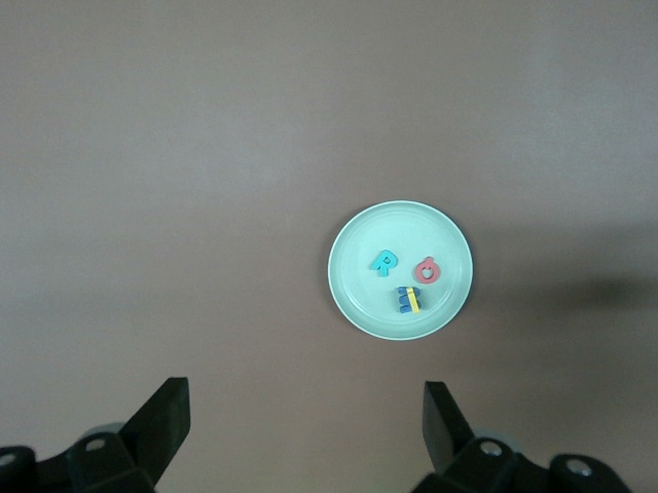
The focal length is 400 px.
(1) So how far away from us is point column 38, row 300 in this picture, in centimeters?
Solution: 63.7 centimeters
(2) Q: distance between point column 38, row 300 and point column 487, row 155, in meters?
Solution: 0.724 meters
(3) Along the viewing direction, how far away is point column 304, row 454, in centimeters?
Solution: 64.3 centimeters
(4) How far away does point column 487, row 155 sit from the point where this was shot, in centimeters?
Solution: 54.3 centimeters
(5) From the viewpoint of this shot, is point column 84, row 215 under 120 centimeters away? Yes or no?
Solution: Yes
